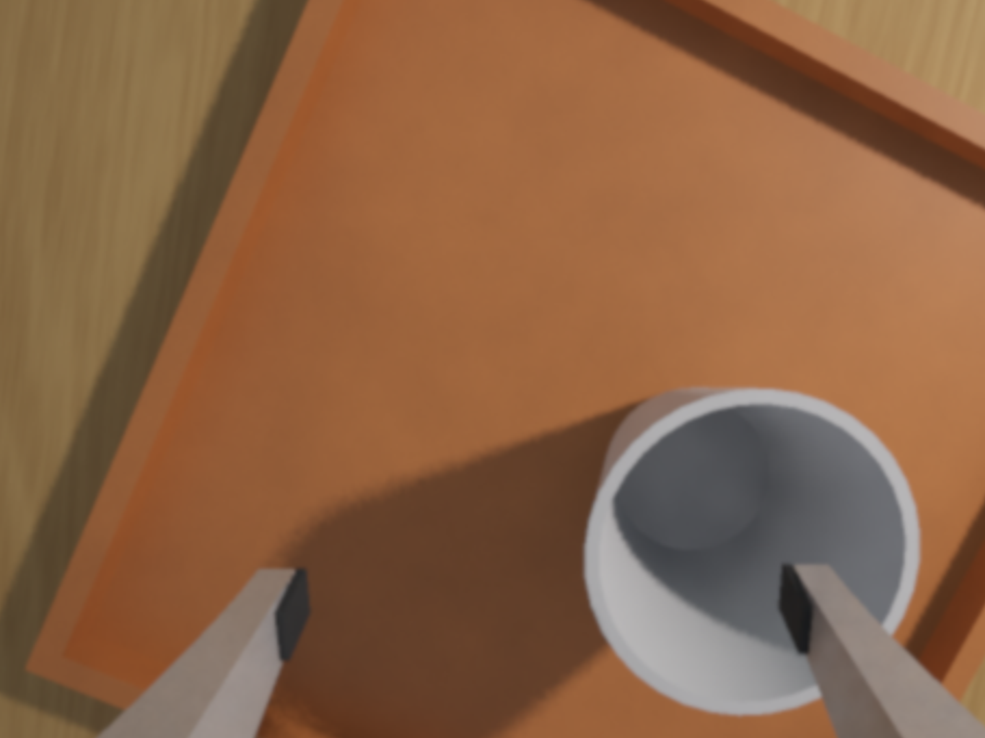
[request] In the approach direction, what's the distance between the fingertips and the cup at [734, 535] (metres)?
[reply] The cup at [734, 535] lies ahead of the gripper tips, along the gripper axis, by 0.101 metres.
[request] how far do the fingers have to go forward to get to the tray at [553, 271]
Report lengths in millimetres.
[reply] Moving straight along its axis, the tool tip reaches the level of the tray at [553, 271] after 117 millimetres.
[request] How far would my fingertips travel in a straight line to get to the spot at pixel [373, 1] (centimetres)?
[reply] The spot at pixel [373, 1] lies roughly 17.2 centimetres from the fingertips.
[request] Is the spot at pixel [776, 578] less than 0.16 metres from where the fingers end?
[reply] yes
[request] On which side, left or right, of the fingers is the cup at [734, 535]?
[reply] In the photo, the cup at [734, 535] is found to the right of the gripper.
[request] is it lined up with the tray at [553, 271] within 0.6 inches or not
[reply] no
